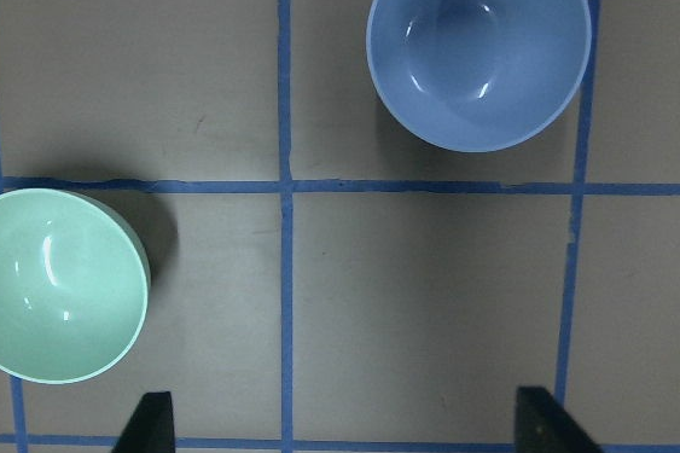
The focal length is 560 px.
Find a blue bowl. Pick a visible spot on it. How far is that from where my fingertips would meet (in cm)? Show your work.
Where the fingertips would meet: pixel (340, 402), depth ≈ 16.0 cm
Blue bowl: pixel (480, 29), depth ≈ 42.8 cm
Ahead = object depth − fingertip depth = 42.8 − 16.0 = 26.8 cm
Right of the fingertips ≈ 12.8 cm
Down from the fingertips ≈ -18.9 cm
Total distance = √(ahead² + right² + down²) = √(26.8² + 12.8² + (-18.9)²) = 35.2 cm
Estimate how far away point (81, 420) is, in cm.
50.7
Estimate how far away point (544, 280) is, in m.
0.478
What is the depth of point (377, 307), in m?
0.484
